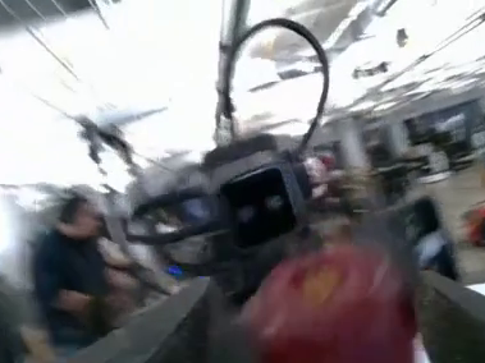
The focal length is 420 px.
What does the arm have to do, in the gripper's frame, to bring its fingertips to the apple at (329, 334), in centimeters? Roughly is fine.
1 centimeter right, then 3 centimeters down, then 3 centimeters forward
